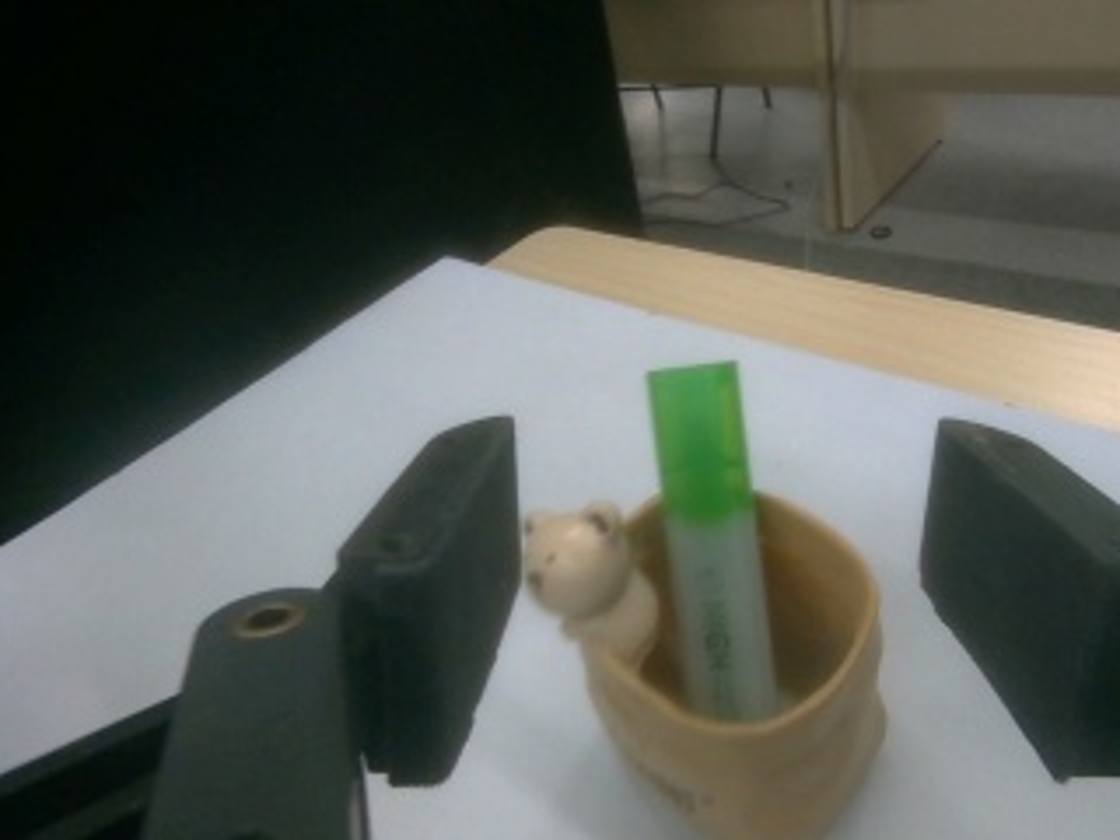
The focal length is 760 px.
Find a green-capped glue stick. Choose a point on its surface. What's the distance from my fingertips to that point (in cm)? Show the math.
Where the fingertips would meet: at (713, 464), depth ≈ 11.2 cm
Green-capped glue stick: at (708, 526), depth ≈ 19.9 cm
Forward = object depth − fingertip depth = 19.9 − 11.2 = 8.7 cm
Right of the fingertips ≈ 0.6 cm
Down from the fingertips ≈ 2.1 cm
Total distance = √(forward² + right² + down²) = √(8.7² + 0.6² + 2.1²) = 9.0 cm
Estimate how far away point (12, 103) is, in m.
0.66
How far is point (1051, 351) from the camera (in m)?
0.38
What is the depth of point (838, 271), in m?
1.70
